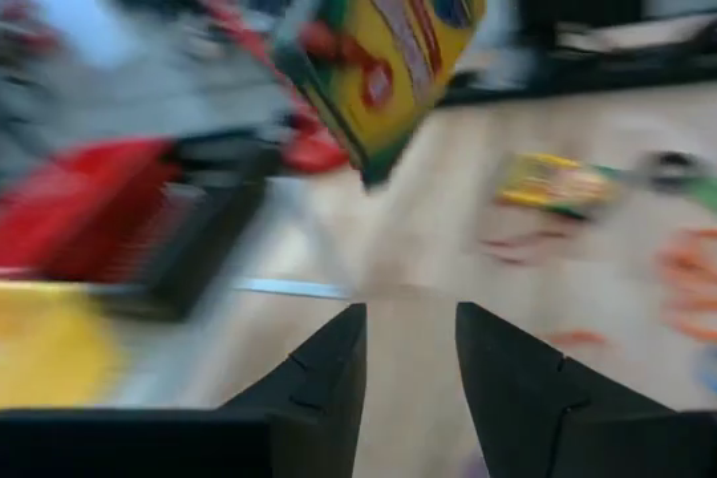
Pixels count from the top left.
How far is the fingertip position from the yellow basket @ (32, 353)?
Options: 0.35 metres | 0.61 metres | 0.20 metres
0.20 metres
